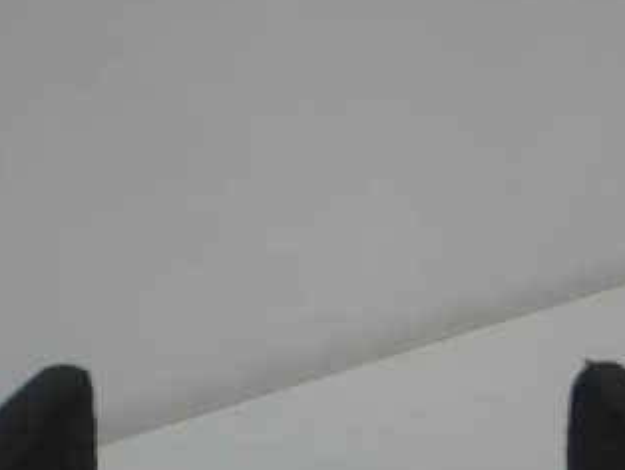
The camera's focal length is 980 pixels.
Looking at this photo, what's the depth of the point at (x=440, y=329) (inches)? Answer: 25.5 inches
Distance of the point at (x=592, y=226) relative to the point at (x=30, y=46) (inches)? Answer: 15.3 inches
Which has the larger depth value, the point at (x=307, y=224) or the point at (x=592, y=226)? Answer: The point at (x=592, y=226)
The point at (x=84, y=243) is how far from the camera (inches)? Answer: 20.3 inches
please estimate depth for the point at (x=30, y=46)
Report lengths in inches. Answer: 17.8 inches
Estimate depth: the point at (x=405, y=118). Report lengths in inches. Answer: 21.9 inches
